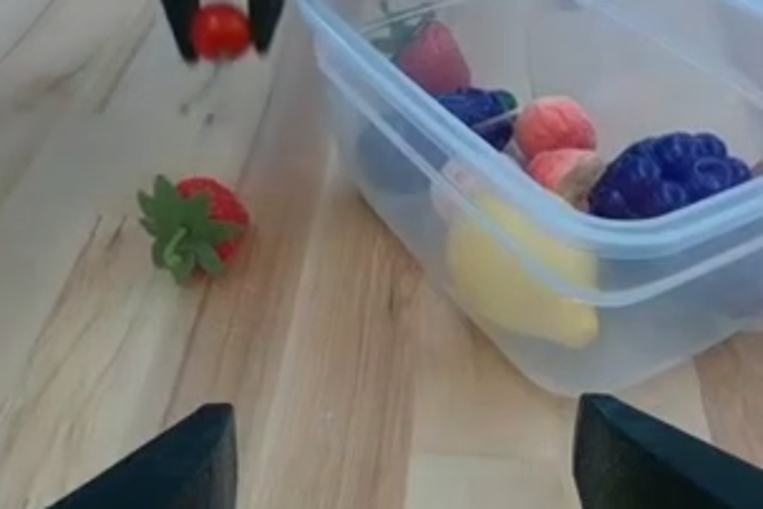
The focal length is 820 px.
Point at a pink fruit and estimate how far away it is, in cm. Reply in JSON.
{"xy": [555, 124], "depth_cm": 30.7}
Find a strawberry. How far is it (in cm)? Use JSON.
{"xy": [197, 220], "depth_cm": 28.4}
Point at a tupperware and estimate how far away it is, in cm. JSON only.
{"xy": [587, 18], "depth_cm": 30.9}
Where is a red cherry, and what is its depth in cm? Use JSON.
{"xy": [220, 34], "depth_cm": 31.6}
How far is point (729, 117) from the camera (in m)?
0.267
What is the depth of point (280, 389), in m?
0.262
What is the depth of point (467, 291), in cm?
26.0
